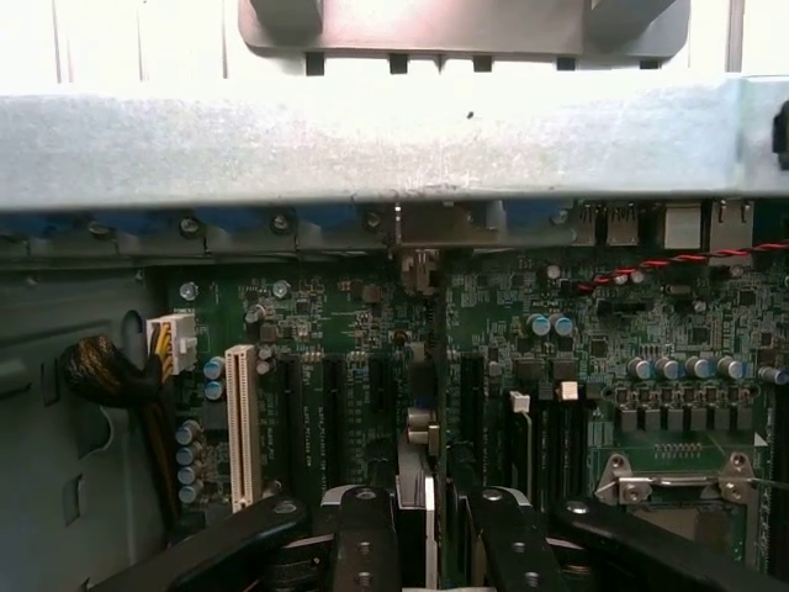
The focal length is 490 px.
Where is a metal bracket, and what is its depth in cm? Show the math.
Pixel: (551, 27)
Edge pixels: (239, 28), (687, 28)
Size in the image = 687 - 239 = 448 px
Actual size ≈ 20.7 cm
Depth = focal length * actual size / size in the image = 490 * 20.7 / 448 = 22.6 cm
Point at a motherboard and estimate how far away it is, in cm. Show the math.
Pixel: (625, 391)
Edge pixels: (197, 351), (776, 400)
Size in the image = sqrt((776 - 197)^2 + (400 - 351)^2) = 581 px
Actual size ≈ 26.4 cm
Depth = focal length * actual size / size in the image = 490 * 26.4 / 581 = 22.3 cm
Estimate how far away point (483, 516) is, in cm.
9.5
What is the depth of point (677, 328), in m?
0.217
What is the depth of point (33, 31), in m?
0.225
